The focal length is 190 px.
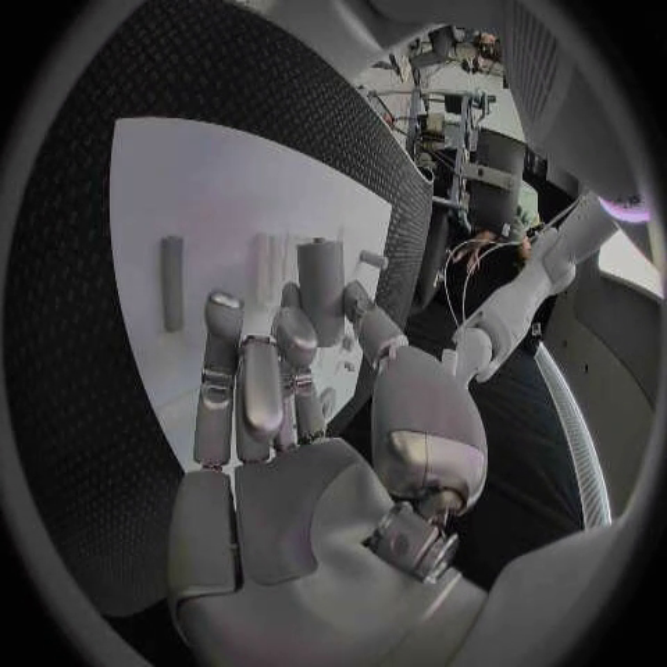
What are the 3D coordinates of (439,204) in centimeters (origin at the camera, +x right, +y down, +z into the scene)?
(72.9, -66.4, 98.2)

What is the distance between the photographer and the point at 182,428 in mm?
135

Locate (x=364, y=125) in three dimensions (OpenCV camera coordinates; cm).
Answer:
(5.1, -22.8, 19.4)

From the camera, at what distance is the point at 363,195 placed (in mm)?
239

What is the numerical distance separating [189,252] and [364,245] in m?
0.24

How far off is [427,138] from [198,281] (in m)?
1.54

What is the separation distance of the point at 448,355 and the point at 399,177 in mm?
300

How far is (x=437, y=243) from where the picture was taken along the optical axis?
1.22 m

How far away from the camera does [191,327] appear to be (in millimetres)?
123

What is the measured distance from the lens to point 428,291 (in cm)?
137.8

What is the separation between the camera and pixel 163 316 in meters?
0.10

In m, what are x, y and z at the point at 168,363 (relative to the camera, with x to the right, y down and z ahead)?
(-0.125, 0.020, 0.114)

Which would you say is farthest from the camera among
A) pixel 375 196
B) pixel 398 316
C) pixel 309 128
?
pixel 398 316

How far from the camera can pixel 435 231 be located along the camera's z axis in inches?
47.39

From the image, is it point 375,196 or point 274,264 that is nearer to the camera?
point 274,264

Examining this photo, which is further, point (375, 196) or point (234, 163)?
point (375, 196)

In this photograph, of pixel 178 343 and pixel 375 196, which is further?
pixel 375 196

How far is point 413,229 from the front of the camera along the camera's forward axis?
476 millimetres

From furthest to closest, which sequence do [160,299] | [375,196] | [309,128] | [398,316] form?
[398,316] → [375,196] → [309,128] → [160,299]

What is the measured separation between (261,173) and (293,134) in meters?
0.05

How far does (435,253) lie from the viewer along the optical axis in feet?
4.11

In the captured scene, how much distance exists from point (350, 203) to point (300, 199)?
8.8 cm

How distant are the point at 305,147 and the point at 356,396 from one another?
0.50m
